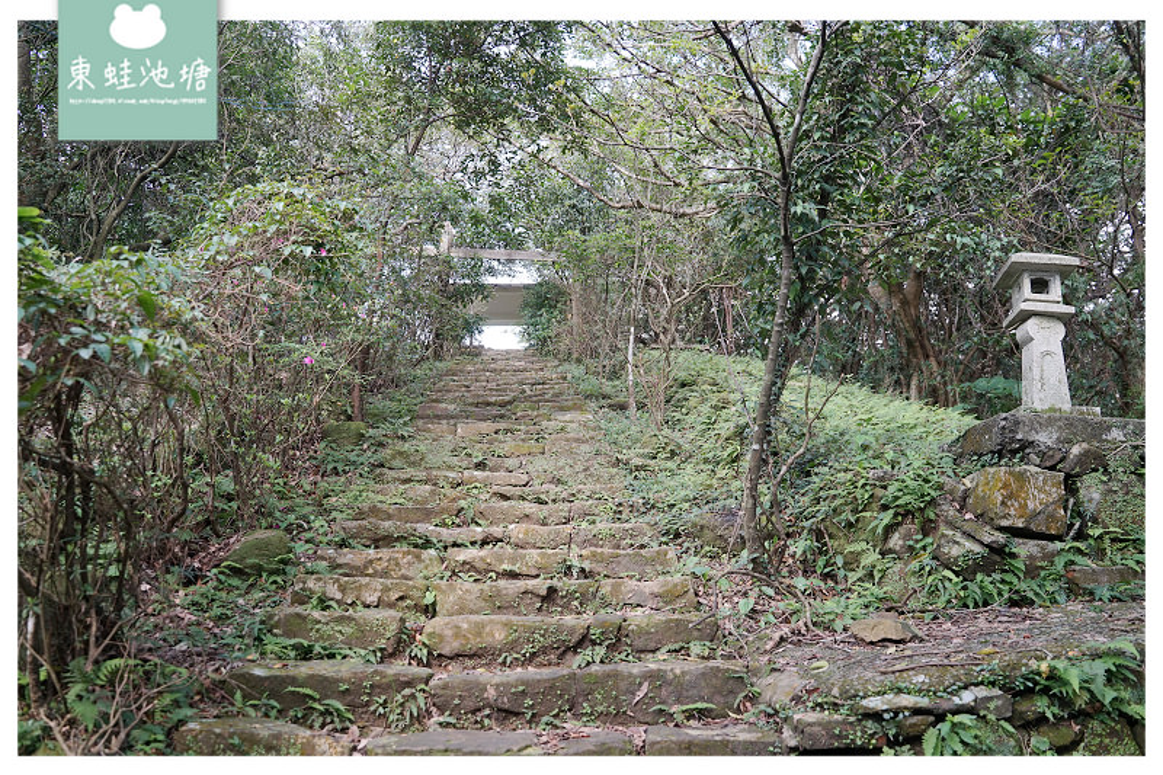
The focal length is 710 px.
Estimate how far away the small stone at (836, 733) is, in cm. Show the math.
Edges: (789, 731), (884, 732)
True size ≈ 35.8 cm
Size in pixels = √((884 − 789)² + (732 − 731)²) = 95 px
Distance = focal length × true size ÷ size in pixels = 710 × 35.8 ÷ 95 = 267.6 cm
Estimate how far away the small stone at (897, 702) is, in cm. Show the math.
Edges: (856, 705), (930, 702)
True size ≈ 28.5 cm
Size in pixels = √((930 − 856)² + (705 − 702)²) = 74 px
Distance = focal length × true size ÷ size in pixels = 710 × 28.5 ÷ 74 = 273.4 cm
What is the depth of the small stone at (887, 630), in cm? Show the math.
Edges: (849, 630), (916, 630)
True size ≈ 31.7 cm
Size in pixels = 916 − 849 = 67 px
Distance = focal length × true size ÷ size in pixels = 710 × 31.7 ÷ 67 = 335.9 cm
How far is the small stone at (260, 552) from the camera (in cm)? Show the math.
Edges: (220, 564), (290, 546)
True size ≈ 38.6 cm
Size in pixels = √((290 − 220)² + (564 − 546)²) = 72 px
Distance = focal length × true size ÷ size in pixels = 710 × 38.6 ÷ 72 = 380.6 cm
